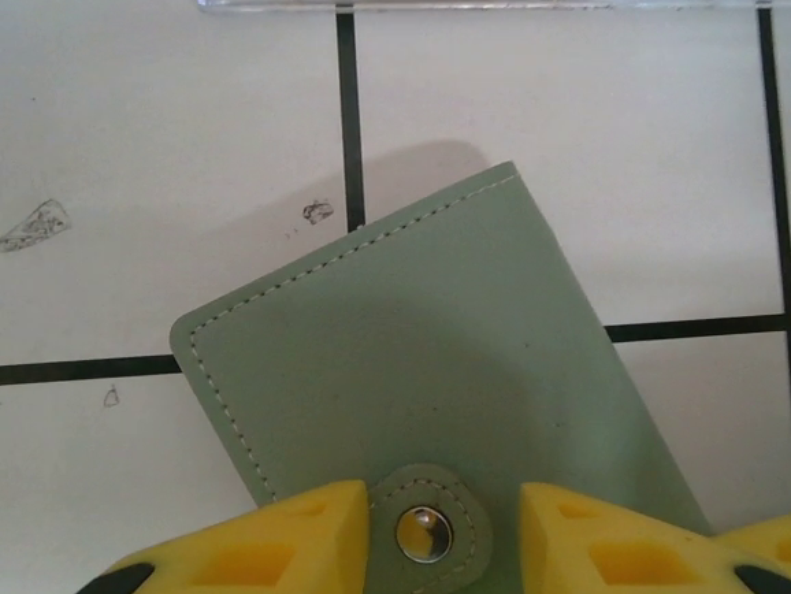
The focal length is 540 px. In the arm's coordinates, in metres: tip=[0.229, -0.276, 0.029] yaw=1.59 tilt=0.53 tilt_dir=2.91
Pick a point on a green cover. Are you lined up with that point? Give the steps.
Green cover: at (435, 337)
Going straight down, the gripper lands at: (443, 506)
Offset right in the image ~ -0.001 m
Offset up in the image ~ 0.029 m
Image right, in the arm's axes = (cos(yaw), sin(yaw)) = (cos(1.59), sin(1.59)) = (-0.019, 1.000)
Image up, in the arm's axes = (-sin(yaw), cos(yaw)) = (-1.000, -0.019)
Move = offset right * image right + offset up * image up = -0.001 * (-0.019, 1.000) + 0.029 * (-1.000, -0.019) = (-0.029, -0.002) m
Target = tip + move = (0.229, -0.276) + (-0.029, -0.002) = (0.200, -0.278) m
Distance to move = sqrt((-0.029)**2 + (-0.002)**2) = 0.029 m
Lined up (within 0.02 m)? 0.029 >= 0.02, so no
